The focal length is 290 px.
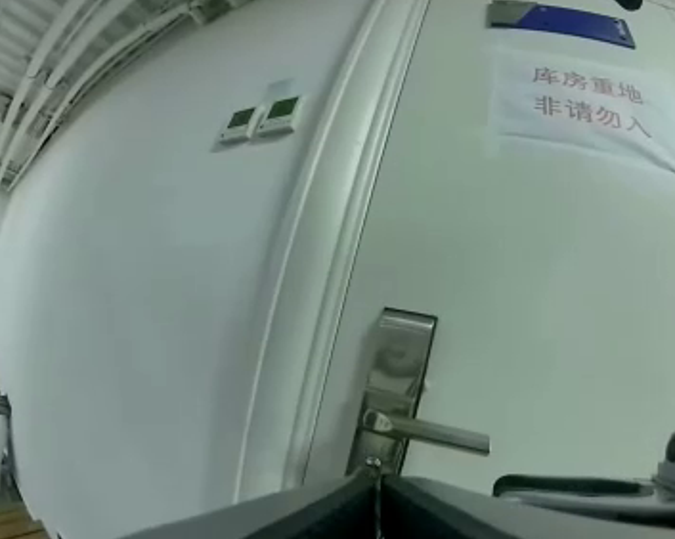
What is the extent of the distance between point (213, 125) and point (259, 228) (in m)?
0.38

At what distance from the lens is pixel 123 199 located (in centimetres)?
78.9

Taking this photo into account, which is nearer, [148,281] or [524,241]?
[524,241]

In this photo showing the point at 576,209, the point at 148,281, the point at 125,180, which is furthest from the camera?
the point at 125,180

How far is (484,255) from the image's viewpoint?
33.1 cm

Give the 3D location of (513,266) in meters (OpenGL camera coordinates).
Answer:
(0.209, 0.011, -0.313)

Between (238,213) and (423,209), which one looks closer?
(423,209)

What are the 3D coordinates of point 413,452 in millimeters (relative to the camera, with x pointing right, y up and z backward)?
(88, -213, -285)

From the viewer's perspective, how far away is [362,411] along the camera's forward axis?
0.32 meters

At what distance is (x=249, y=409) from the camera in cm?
36.7

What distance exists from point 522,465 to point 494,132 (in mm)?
445

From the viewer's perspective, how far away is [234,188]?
55.6 centimetres

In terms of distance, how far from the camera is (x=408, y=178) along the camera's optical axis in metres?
0.41

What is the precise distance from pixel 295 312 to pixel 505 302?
0.27m

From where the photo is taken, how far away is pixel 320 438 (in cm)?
33.5

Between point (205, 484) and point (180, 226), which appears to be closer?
point (205, 484)

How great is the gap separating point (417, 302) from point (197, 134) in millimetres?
687

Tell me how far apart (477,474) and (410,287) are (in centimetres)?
24.2

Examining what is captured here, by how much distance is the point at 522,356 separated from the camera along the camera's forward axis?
274 millimetres

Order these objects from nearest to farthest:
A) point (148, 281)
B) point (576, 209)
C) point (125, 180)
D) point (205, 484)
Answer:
1. point (576, 209)
2. point (205, 484)
3. point (148, 281)
4. point (125, 180)

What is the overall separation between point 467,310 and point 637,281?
218 mm

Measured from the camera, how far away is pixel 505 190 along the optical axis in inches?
13.67

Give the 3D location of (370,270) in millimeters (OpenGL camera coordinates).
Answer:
(43, -1, -388)
